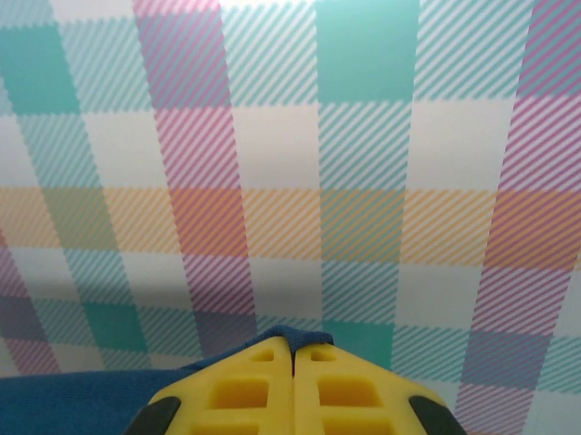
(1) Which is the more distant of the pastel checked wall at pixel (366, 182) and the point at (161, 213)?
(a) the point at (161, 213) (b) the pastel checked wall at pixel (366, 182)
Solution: (a)
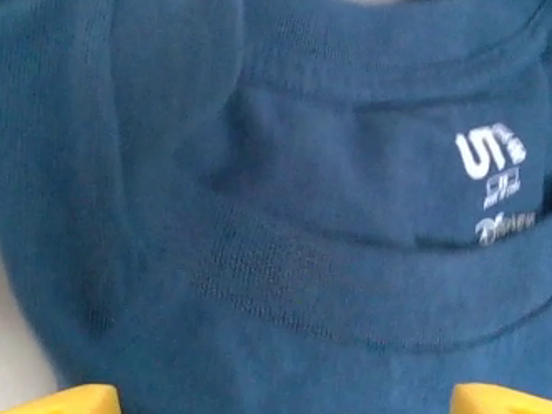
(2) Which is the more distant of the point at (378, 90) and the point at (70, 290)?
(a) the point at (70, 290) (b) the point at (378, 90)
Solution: (b)
